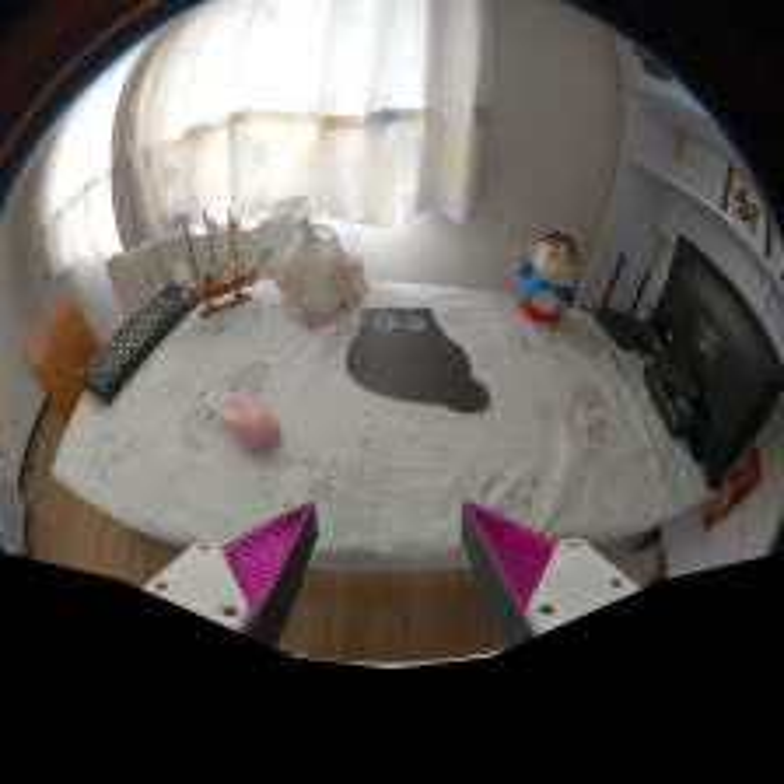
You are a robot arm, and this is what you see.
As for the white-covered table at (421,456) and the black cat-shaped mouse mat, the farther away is the black cat-shaped mouse mat.
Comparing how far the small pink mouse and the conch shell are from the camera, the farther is the conch shell.
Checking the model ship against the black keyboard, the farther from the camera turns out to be the model ship.
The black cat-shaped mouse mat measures 21.6 centimeters across.
